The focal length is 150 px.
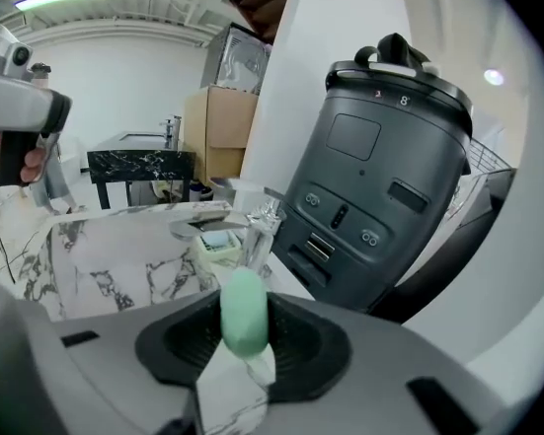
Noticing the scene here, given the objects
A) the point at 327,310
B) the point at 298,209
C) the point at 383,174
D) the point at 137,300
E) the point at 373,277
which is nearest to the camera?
the point at 327,310

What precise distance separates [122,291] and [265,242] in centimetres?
35.6

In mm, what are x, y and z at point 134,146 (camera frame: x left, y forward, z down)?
(609, 467, -335)

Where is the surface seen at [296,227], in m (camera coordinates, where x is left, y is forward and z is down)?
(-0.100, 0.603, 0.040)

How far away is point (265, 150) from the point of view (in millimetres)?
643

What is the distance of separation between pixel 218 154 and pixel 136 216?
1.644ft

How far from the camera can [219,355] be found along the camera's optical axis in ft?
0.705

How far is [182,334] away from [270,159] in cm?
71.9

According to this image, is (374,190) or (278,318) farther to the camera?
(374,190)

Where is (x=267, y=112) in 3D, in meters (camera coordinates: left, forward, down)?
(0.009, 0.546, -0.433)

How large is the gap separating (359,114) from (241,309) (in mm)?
556

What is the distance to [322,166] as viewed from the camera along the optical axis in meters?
0.500

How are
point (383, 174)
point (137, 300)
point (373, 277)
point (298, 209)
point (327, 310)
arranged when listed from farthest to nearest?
point (298, 209)
point (373, 277)
point (383, 174)
point (137, 300)
point (327, 310)

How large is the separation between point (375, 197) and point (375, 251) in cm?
15.8

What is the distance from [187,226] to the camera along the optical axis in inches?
4.99

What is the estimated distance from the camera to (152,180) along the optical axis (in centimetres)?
55.3

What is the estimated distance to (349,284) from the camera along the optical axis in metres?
0.474

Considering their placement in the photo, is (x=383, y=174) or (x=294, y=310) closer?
(x=294, y=310)

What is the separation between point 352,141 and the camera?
412mm

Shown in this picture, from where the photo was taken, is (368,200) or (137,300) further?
(368,200)

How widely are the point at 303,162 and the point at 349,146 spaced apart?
19.3 cm

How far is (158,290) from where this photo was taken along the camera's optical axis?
26.7 cm

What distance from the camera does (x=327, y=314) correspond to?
2.74 inches
